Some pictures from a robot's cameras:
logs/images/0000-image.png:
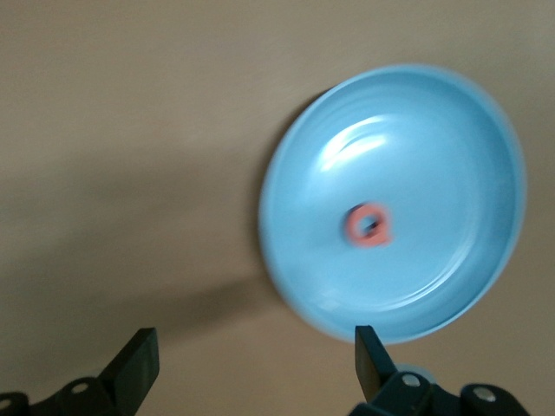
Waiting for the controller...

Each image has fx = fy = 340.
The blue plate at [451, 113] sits 10 inches from the camera.
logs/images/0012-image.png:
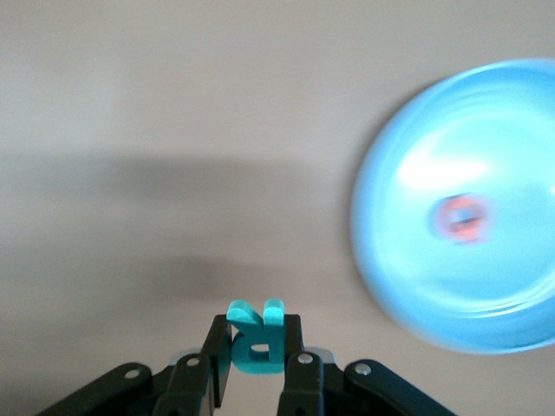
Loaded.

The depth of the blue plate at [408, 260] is 10 inches.
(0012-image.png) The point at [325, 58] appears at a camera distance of 9 inches.
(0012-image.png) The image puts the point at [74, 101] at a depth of 9 inches.
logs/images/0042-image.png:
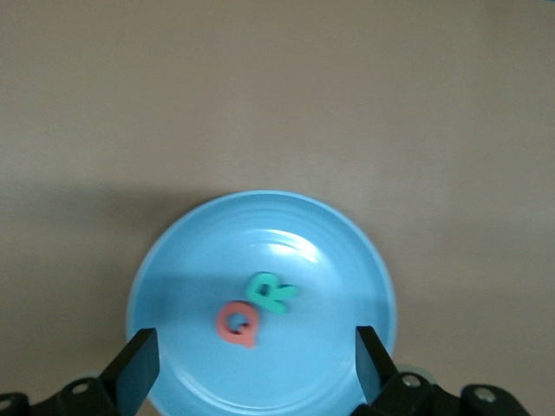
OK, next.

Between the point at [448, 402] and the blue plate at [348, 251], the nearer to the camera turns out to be the point at [448, 402].
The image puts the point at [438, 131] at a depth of 11 inches.
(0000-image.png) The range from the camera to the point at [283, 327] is 10 inches.
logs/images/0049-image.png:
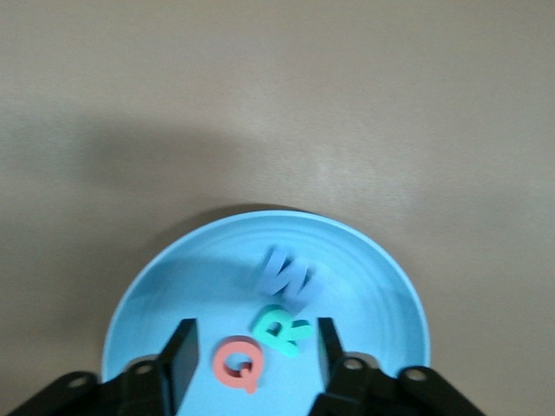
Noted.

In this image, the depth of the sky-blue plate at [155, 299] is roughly 8 inches.
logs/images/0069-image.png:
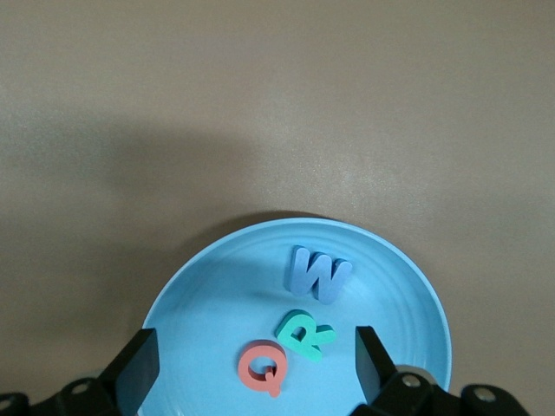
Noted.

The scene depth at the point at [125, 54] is 8 inches.
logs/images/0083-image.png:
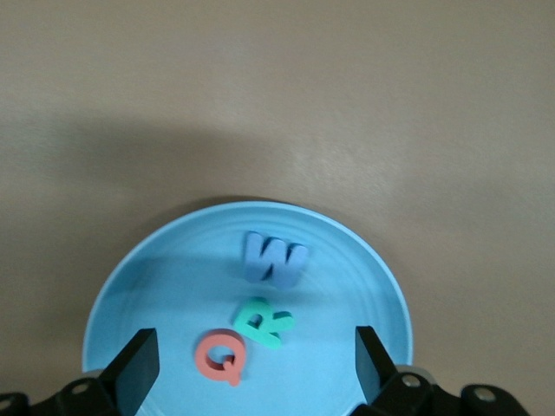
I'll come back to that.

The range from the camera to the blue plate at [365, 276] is 8 inches.
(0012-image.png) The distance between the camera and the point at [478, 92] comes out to 9 inches.
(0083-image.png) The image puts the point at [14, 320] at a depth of 8 inches.
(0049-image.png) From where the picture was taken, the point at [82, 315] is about 8 inches away.
